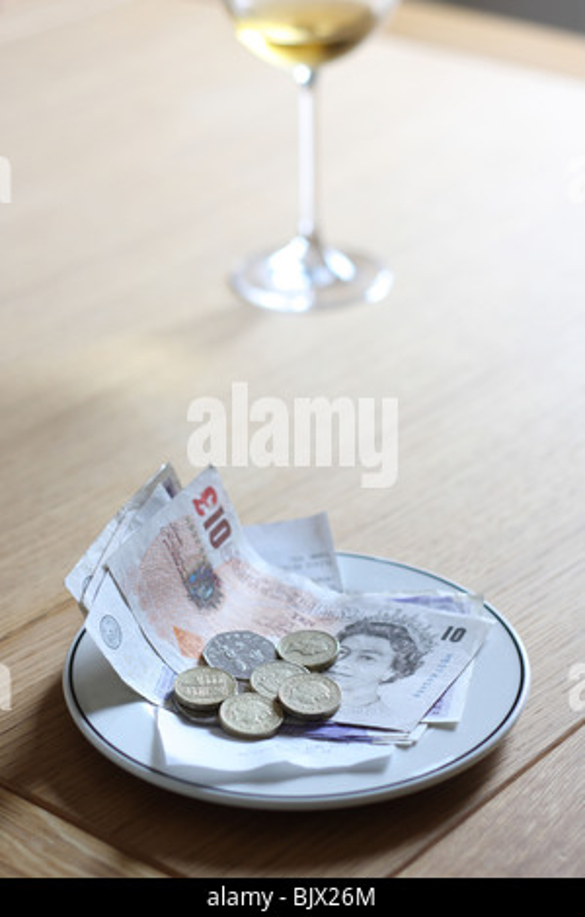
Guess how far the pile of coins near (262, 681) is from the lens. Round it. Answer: Roughly 32 in.
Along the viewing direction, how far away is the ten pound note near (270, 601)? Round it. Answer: Roughly 34 in.
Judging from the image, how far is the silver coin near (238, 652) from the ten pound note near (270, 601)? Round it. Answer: Roughly 2 in.
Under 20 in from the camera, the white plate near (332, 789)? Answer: No.
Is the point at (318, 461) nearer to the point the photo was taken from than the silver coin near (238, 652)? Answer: No.
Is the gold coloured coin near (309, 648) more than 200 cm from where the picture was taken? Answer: No.
